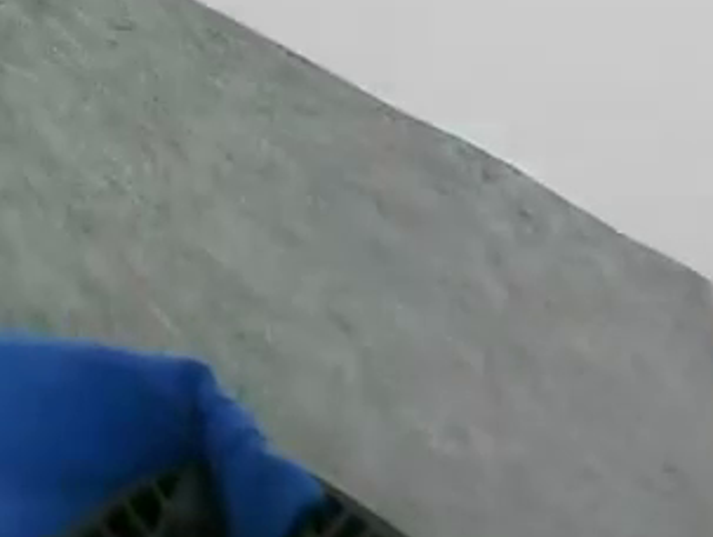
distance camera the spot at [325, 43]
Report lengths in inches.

21.5

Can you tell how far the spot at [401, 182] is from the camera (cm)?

55.2

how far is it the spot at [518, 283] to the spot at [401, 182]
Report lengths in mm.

85

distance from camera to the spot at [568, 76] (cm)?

54.9

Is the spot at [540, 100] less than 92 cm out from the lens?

Yes

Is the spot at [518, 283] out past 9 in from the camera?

Yes

